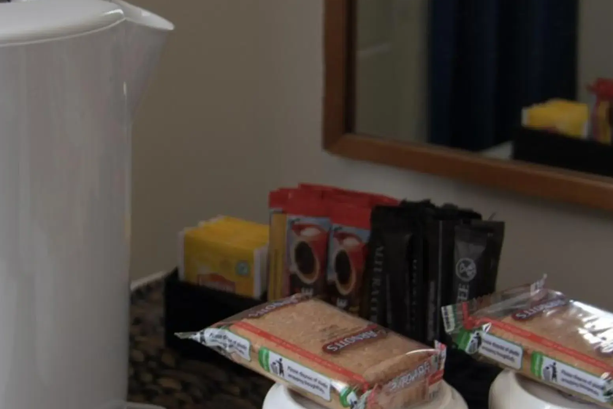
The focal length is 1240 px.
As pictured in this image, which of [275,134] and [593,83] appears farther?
[275,134]

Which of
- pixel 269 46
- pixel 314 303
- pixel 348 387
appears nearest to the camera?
pixel 348 387

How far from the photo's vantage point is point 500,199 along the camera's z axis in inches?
38.6

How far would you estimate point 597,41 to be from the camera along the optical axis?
91cm

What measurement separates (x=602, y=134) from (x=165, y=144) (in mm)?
445

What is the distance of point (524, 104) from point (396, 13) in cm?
13

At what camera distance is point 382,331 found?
0.64 meters

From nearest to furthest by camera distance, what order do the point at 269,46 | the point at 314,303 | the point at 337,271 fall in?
the point at 314,303
the point at 337,271
the point at 269,46

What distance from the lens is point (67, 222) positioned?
0.68 meters

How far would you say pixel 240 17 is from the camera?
44.4 inches

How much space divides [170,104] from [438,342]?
1.97 feet

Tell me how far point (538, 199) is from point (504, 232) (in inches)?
3.3

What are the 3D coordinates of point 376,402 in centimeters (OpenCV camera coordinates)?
(3, 9, 58)

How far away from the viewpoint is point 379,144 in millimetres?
1011

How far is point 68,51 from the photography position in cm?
65

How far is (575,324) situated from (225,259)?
0.32 m

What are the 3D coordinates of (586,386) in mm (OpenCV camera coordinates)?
(133, 87, 600)

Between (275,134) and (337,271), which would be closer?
(337,271)

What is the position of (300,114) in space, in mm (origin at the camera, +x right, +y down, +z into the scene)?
(-5, -79, 1098)

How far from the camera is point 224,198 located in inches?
46.3

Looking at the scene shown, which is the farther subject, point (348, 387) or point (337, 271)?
point (337, 271)

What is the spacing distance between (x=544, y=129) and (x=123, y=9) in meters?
0.36

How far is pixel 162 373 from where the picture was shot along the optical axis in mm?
879
